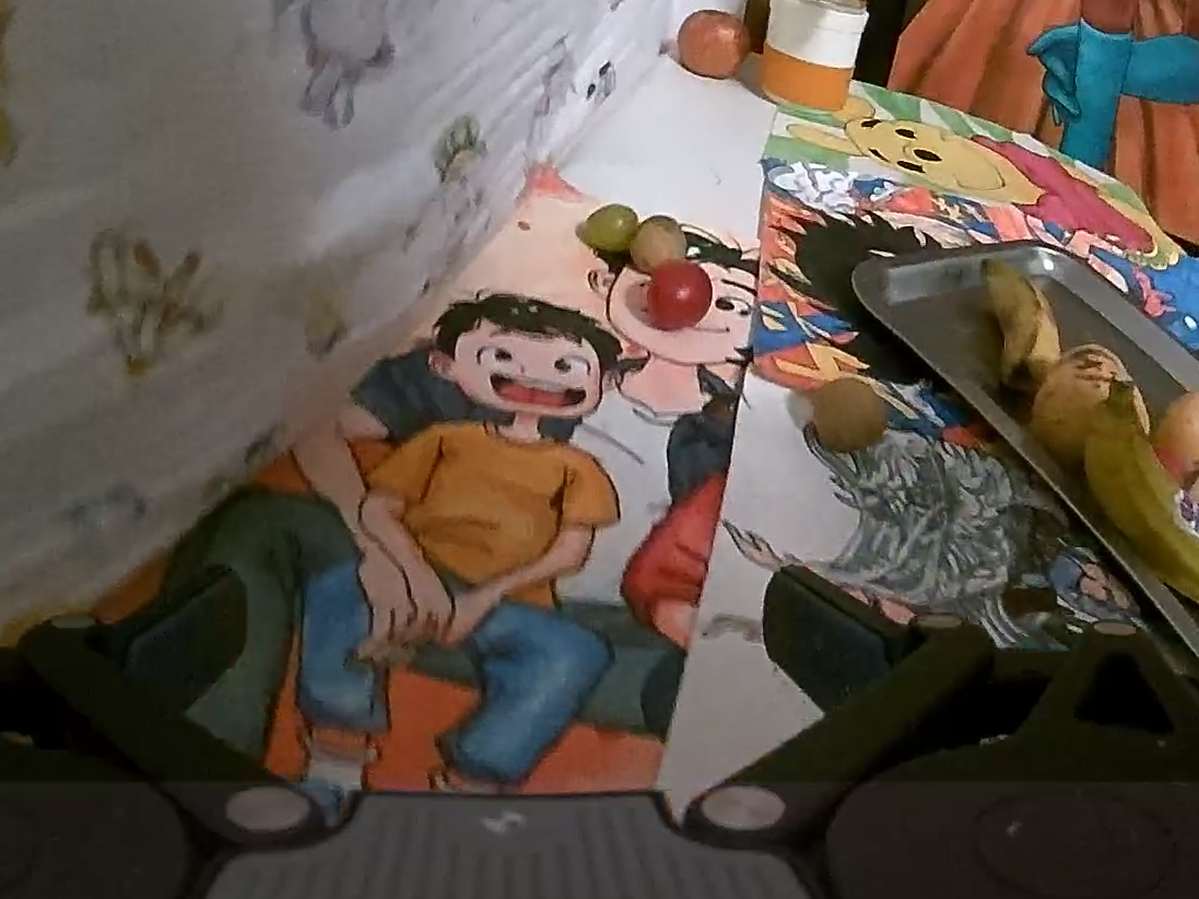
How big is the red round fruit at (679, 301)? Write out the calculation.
Real size ~ 3.0 cm
Opposite edges: (679, 259), (679, 328)
Apparent size = 328 - 259 = 69 px
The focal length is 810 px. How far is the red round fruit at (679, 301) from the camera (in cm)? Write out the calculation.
Depth = focal length * real size / apparent size = 810 * 3.0 / 69 = 35.2 cm
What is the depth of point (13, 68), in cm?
10.4
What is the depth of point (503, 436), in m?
0.278
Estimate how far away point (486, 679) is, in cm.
20.3
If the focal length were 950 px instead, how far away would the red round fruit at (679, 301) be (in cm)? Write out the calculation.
Depth = focal length * real size / apparent size = 950 * 3.0 / 69 = 41.3 cm
